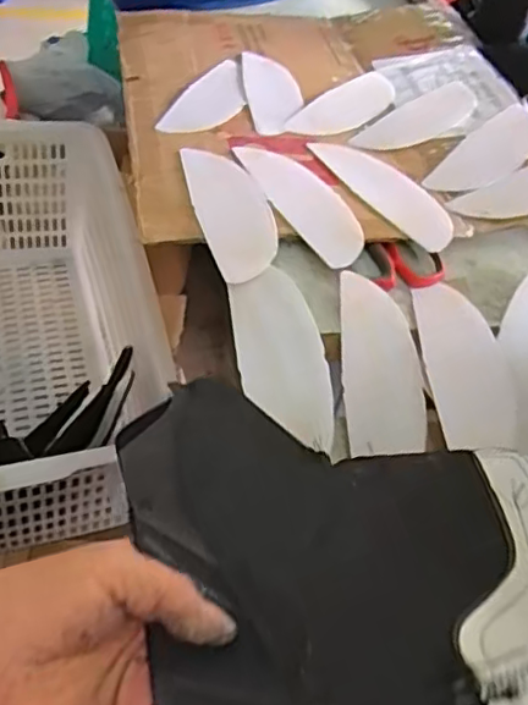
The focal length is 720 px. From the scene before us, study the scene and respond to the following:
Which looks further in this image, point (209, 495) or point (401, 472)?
point (401, 472)

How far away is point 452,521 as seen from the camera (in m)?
0.371

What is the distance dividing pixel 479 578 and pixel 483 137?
637 mm

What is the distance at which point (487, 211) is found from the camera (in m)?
0.739

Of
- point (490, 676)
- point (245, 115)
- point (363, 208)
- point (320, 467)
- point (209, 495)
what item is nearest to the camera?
point (490, 676)

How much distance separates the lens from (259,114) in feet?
2.784

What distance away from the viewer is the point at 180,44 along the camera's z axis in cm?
93.5

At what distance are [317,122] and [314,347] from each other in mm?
372

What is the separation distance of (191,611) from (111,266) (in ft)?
3.074

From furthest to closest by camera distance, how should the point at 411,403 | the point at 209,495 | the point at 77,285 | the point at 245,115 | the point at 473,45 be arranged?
1. the point at 77,285
2. the point at 473,45
3. the point at 245,115
4. the point at 411,403
5. the point at 209,495

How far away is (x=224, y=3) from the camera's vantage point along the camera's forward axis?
103.9 cm

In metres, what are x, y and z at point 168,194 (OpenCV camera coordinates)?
(-0.094, -0.156, 0.692)

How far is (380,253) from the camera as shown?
68.5 cm

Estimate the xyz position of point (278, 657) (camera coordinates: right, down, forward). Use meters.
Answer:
(0.005, 0.118, 0.294)

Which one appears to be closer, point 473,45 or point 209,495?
point 209,495

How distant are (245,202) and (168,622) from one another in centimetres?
47.4

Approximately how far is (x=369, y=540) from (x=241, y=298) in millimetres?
303

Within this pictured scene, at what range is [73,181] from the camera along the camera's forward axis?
1101mm

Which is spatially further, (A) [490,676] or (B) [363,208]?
(B) [363,208]

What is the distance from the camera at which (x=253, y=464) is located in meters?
0.383

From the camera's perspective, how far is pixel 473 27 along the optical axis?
1075mm

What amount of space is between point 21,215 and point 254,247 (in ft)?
2.049

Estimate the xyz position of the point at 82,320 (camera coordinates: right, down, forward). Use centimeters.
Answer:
(-29.8, -5.6, 117.1)
